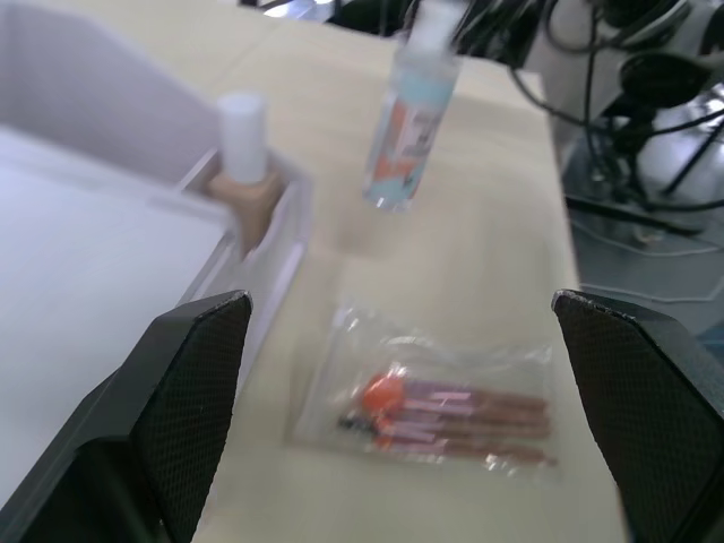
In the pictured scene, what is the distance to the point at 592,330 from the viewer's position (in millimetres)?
86

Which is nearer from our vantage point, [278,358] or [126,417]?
[126,417]

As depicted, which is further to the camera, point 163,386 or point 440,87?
point 440,87

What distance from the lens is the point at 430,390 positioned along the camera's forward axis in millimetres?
280

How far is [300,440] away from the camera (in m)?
0.248

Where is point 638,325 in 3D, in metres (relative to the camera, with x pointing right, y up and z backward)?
(0.046, -0.009, -0.073)

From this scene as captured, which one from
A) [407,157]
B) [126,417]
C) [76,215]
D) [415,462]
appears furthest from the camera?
[407,157]

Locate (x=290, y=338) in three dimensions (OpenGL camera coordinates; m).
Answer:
(-0.047, -0.047, -0.297)

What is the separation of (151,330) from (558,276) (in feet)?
1.200

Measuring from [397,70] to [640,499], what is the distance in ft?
0.988

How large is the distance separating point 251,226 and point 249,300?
0.175 m

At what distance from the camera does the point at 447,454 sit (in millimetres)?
252

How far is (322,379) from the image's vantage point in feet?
0.909

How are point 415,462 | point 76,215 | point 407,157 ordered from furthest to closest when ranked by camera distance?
point 407,157, point 415,462, point 76,215

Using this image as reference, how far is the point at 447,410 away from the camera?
0.271 metres

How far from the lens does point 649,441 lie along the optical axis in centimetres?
6.7

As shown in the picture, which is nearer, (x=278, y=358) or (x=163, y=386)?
(x=163, y=386)

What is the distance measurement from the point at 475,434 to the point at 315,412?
96 mm

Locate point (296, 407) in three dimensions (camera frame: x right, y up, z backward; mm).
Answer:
(-38, -82, -262)

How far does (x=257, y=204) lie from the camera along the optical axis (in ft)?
0.867

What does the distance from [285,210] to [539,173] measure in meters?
0.331

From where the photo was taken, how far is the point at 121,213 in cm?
18.3

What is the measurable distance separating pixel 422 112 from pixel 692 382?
0.295 meters
